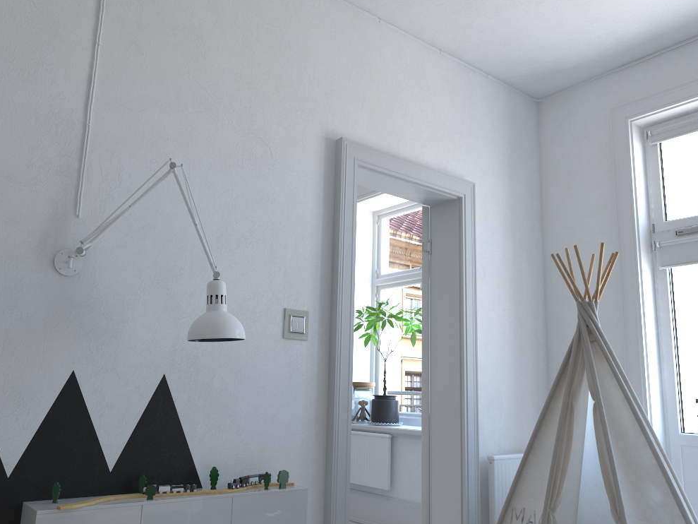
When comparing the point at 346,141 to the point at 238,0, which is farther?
the point at 346,141

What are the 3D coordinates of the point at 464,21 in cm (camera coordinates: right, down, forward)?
(61, -127, 331)

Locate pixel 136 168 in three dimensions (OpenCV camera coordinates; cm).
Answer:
(-80, -35, 235)

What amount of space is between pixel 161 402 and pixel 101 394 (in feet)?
0.71

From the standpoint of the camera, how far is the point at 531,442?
9.36ft

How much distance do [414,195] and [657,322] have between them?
1509mm

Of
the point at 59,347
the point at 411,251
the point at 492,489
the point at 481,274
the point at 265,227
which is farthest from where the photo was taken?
the point at 411,251

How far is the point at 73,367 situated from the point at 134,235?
1.69 ft

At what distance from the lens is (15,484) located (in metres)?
1.95

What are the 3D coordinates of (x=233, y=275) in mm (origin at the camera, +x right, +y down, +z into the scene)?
(-470, 53, 2538)

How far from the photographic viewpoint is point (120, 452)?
2.16m

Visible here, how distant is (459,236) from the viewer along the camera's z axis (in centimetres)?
343

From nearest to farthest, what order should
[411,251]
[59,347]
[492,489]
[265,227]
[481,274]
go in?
[59,347] → [265,227] → [492,489] → [481,274] → [411,251]

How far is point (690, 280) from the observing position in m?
3.36

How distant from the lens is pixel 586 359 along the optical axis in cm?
282

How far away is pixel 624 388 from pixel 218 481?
175 cm

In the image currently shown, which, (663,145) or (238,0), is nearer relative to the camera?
(238,0)

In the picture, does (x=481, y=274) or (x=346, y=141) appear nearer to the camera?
(x=346, y=141)

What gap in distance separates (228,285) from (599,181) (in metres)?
2.38

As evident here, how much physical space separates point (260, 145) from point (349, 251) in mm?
618

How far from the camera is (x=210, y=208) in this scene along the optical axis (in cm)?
252

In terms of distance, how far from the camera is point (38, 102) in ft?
7.08

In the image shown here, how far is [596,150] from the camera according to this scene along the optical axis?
3.77 meters
